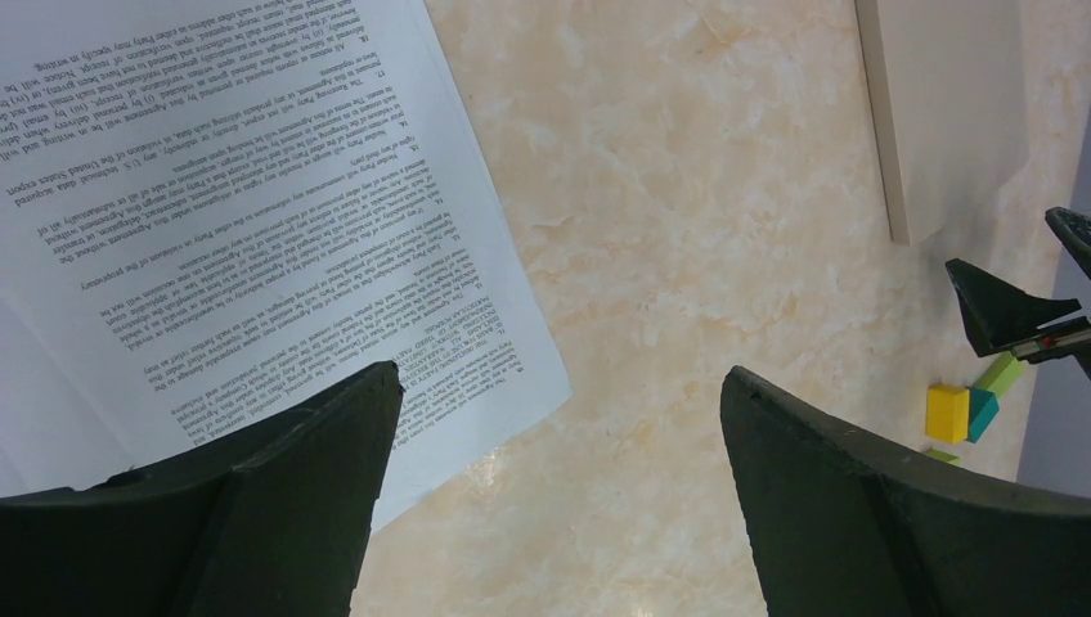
<question>Give the true size of the yellow block located at [948, 399] along its longest axis. Answer in inches.</question>
<answer>2.2</answer>
<question>Could you work out the distance between the yellow block located at [948, 399] and the green block located at [997, 379], in inches?</question>
<answer>3.7</answer>
